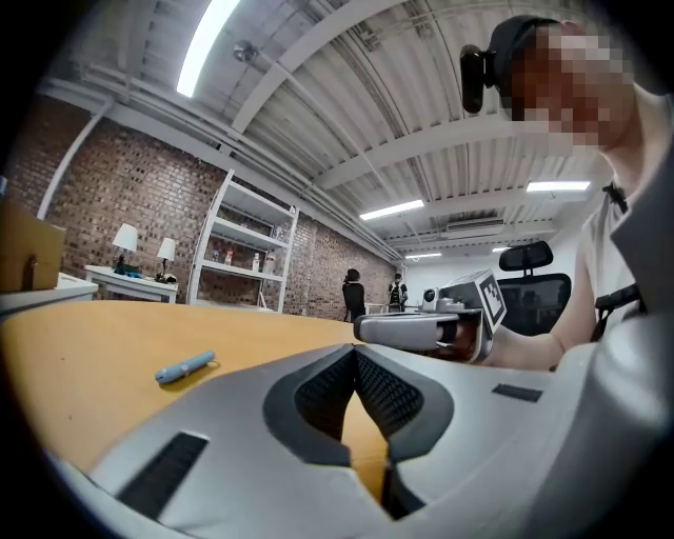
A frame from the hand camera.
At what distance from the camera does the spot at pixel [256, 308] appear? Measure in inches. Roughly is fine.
63 in
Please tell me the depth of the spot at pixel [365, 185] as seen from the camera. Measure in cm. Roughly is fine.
278 cm
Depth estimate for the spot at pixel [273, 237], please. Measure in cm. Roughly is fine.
225 cm
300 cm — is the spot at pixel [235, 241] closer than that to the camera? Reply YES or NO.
YES
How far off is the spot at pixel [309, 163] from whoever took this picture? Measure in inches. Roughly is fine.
91 in
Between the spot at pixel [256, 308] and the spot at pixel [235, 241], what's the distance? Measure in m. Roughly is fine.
0.92 m
